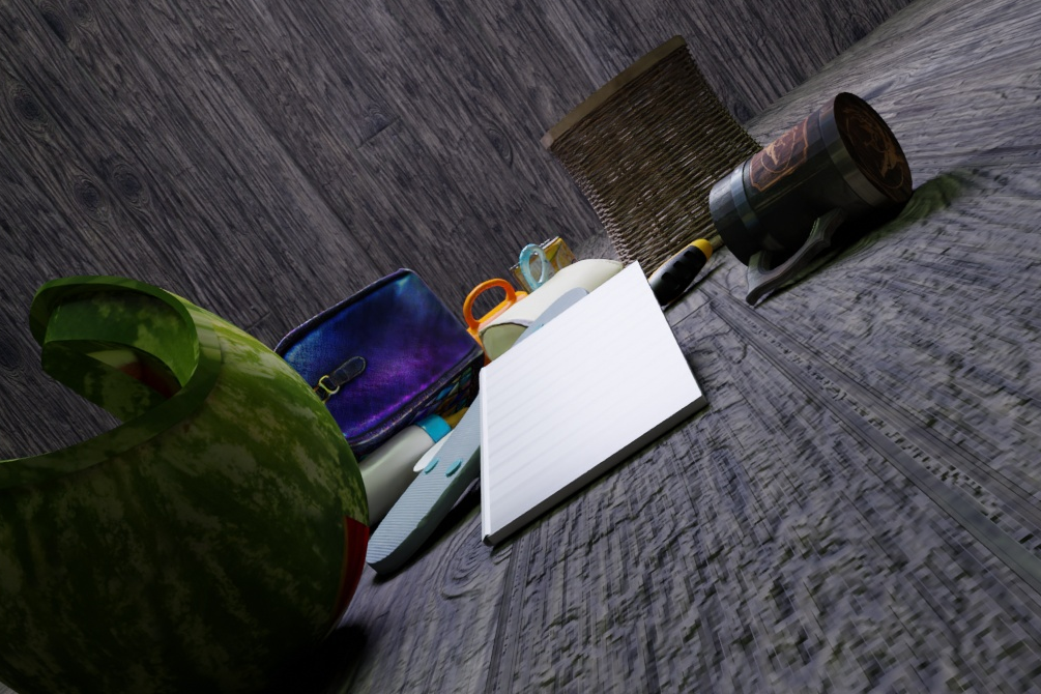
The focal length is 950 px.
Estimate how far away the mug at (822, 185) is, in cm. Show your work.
Opposite edges: (724, 244), (894, 134)
True span ≈ 13.3 cm
Span in pixels = sqrt((894 - 724)^2 + (244 - 134)^2) = 202 px
Depth = focal length * true span / span in pixels = 950 * 13.3 / 202 = 62.5 cm
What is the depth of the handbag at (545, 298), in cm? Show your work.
Opposite edges: (484, 353), (616, 260)
True span ≈ 14.8 cm
Span in pixels = sqrt((616 - 484)^2 + (353 - 260)^2) = 161 px
Depth = focal length * true span / span in pixels = 950 * 14.8 / 161 = 87.3 cm
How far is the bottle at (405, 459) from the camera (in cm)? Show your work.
Opposite edges: (464, 408), (370, 525)
True span ≈ 13.3 cm
Span in pixels = sqrt((464 - 370)^2 + (525 - 408)^2) = 150 px
Depth = focal length * true span / span in pixels = 950 * 13.3 / 150 = 84.2 cm
